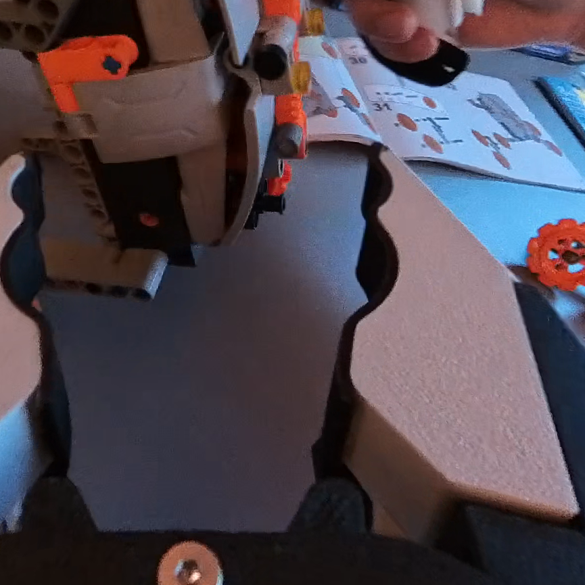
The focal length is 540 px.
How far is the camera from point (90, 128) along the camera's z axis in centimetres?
12.5

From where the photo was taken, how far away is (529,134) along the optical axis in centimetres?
44.2

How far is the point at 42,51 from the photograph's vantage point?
10.8cm

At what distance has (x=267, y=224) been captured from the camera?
0.861ft

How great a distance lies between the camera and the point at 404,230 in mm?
104

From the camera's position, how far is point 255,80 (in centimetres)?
12.4

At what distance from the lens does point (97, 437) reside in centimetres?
17.8

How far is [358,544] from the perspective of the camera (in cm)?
5.9

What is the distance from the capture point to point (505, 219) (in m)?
0.361
